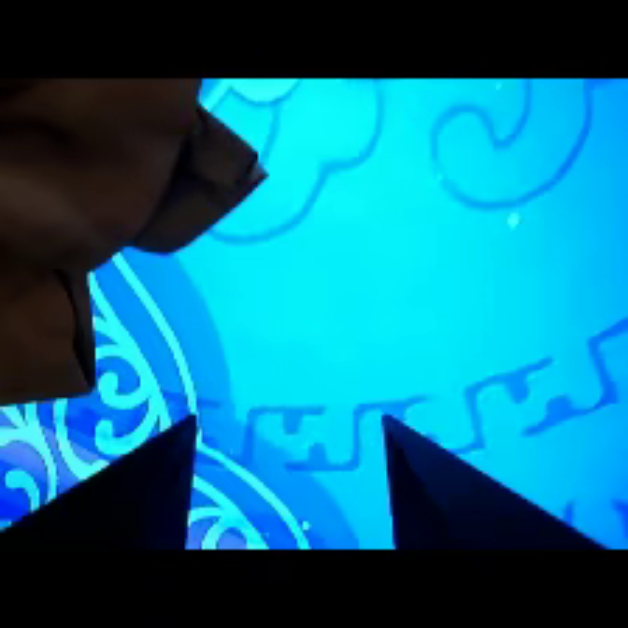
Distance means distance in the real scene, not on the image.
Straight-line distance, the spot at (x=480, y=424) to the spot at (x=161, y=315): 18.0 centimeters.
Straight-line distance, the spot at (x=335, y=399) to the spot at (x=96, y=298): 14.1 centimeters.
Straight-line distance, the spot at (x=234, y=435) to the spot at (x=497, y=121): 21.2 centimeters.
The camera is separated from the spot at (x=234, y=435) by 35.2 centimeters.
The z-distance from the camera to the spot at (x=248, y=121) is 33.3 centimeters.
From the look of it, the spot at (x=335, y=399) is 34.4 centimeters from the camera.
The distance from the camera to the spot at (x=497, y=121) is 32.4 centimeters.
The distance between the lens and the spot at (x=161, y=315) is 34.9 centimeters.
